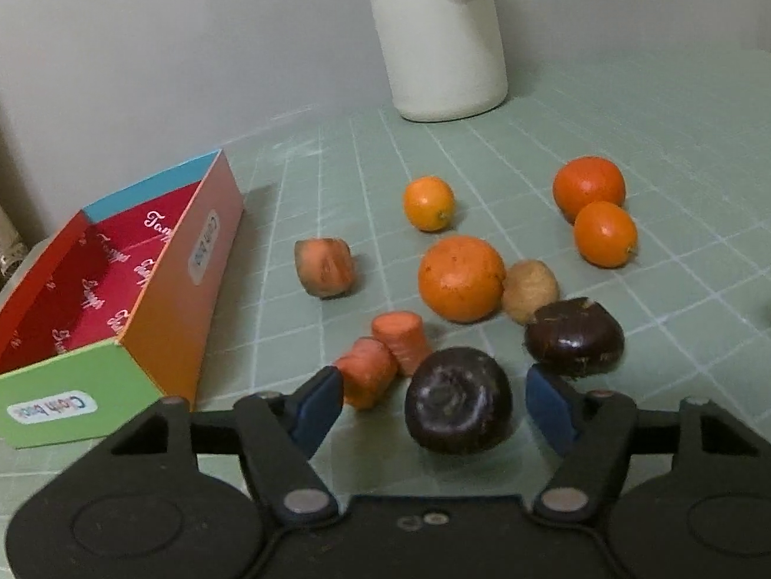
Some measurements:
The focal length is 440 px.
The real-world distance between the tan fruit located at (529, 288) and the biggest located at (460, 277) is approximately 0.029 metres.
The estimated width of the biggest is 0.037 metres.
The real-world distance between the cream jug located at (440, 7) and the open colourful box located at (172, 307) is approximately 0.333 metres.
